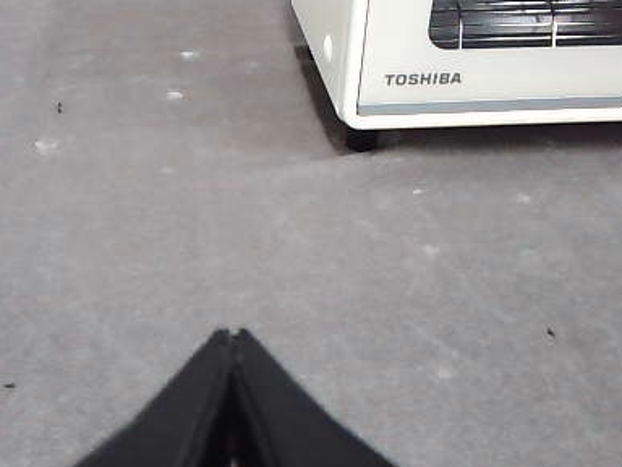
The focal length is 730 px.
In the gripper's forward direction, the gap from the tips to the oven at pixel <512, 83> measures 288 mm.
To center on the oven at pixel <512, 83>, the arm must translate right.
